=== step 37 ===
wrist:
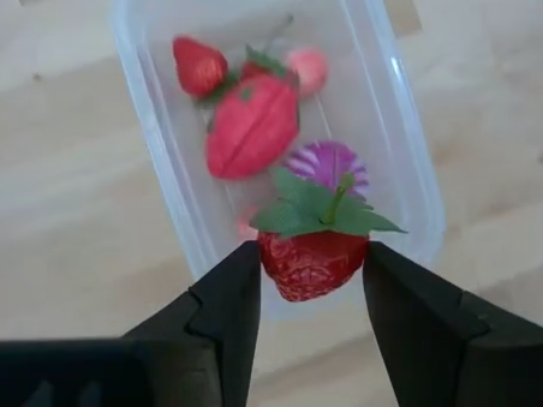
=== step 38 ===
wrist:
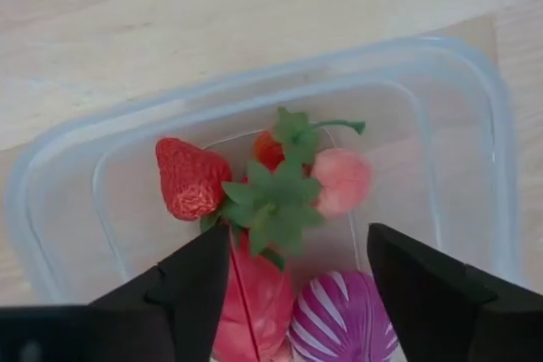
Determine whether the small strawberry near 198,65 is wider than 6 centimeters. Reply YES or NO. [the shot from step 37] NO
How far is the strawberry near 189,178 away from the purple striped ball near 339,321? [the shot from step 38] ~8.9 centimeters
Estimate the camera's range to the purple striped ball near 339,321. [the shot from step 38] ~14.3 centimeters
